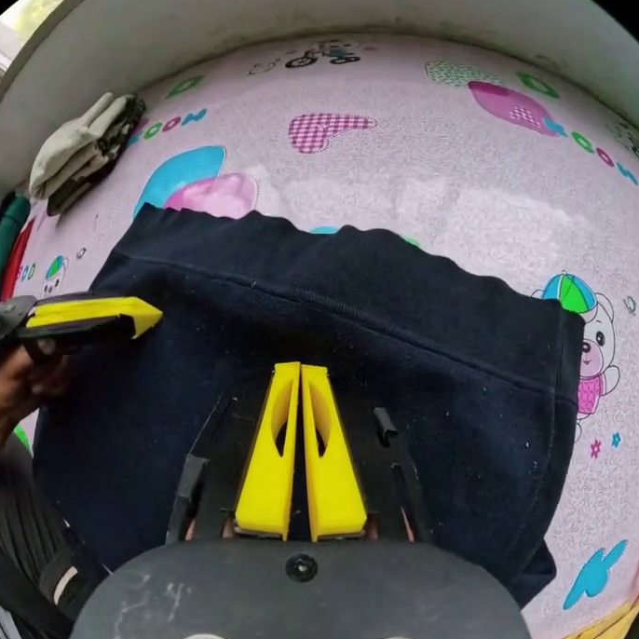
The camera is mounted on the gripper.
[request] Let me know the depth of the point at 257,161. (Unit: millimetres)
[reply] 296 millimetres
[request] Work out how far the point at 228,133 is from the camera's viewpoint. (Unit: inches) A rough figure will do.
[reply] 13 inches
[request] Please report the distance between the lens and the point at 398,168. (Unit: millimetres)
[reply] 257 millimetres
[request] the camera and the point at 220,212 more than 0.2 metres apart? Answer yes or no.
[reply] Yes
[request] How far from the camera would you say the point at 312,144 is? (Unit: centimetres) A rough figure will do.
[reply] 29 centimetres
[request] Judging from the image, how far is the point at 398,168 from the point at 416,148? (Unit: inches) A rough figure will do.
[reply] 2 inches
